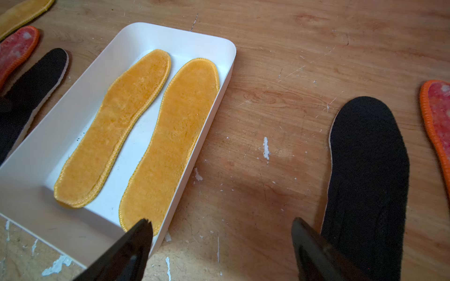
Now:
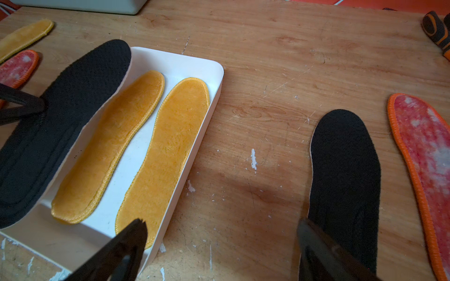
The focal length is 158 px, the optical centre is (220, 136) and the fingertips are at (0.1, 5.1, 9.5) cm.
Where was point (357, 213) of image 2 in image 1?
[381, 211]
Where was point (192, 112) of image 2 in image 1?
[200, 96]
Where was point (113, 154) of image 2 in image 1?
[116, 138]
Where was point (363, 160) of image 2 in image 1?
[390, 154]
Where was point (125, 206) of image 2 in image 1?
[129, 192]
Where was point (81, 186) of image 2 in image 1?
[83, 169]
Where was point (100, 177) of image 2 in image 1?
[103, 162]
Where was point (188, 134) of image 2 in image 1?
[195, 119]
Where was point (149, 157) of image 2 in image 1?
[154, 142]
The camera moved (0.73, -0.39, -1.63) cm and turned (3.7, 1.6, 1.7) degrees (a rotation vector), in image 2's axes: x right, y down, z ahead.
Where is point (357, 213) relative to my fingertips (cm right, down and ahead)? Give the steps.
In image 1: (381, 211)
Lens distortion: small
Without the rotation = (381, 211) rotated by (-3.7, -1.6, -1.7) degrees = (379, 217)
Disparity in x = 379 − 357 = 22 px
Pixels from centre = 379 − 220 = 159 px
Depth = (focal length × move right − pixels from centre × move ahead) ÷ disparity = (158 × 0.73 − 159 × (-1.63)) ÷ 22 = (115.34 − (-259.17)) ÷ 22 = 374.51 ÷ 22 = 17.0 cm
Right of the camera ≈ 14.9 cm
Down from the camera ≈ 7.8 cm
Offset = (right, down, depth) − fingertips = (14.9, 7.8, 17.0) − (0.1, 5.1, 9.5) = (14.8, 2.7, 7.5) cm
Between the fingers? no
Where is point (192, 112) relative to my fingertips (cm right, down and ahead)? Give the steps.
In image 1: (200, 96)
Lens distortion: small
Without the rotation = (200, 96) rotated by (-3.7, -1.6, -1.7) degrees = (195, 107)
Disparity in y = 107 − 112 = -5 px, too small to triangulate
Estimated depth ≈ 24.0 cm
Right of the camera ≈ -4.2 cm
Down from the camera ≈ -3.4 cm
Offset = (right, down, depth) − fingertips = (-4.2, -3.4, 24.0) − (0.1, 5.1, 9.5) = (-4.3, -8.5, 14.5) cm
Between the fingers? no
